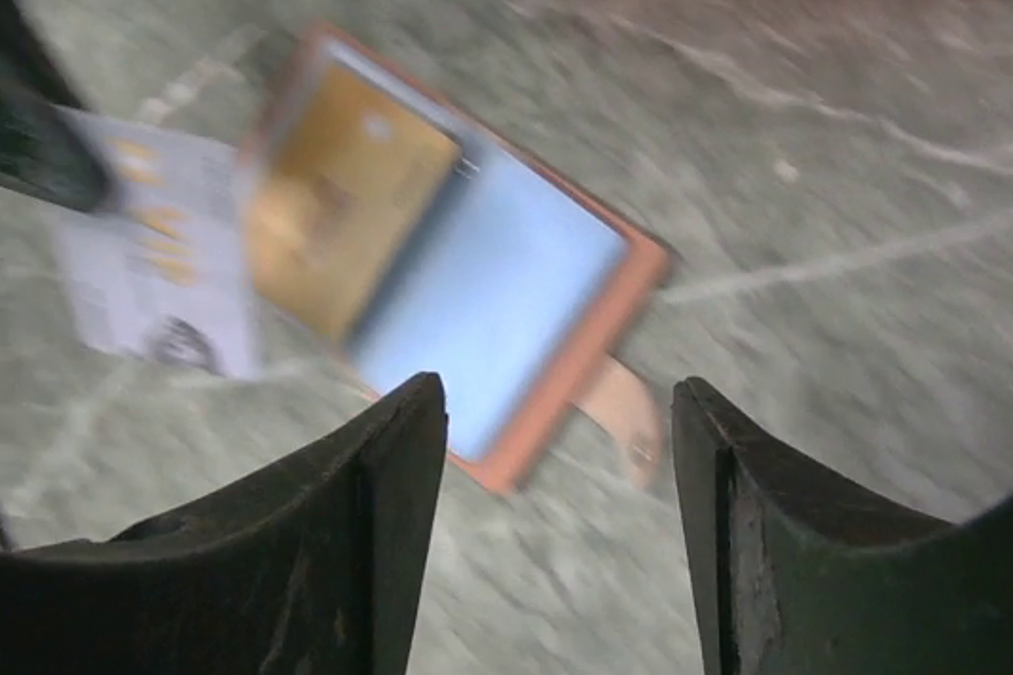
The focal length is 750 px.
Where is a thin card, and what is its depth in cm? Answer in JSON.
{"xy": [158, 283], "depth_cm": 21.6}
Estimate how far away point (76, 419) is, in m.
0.309
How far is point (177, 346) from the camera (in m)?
0.230
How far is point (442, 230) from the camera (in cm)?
26.2
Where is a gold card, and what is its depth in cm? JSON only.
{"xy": [359, 169], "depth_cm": 26.3}
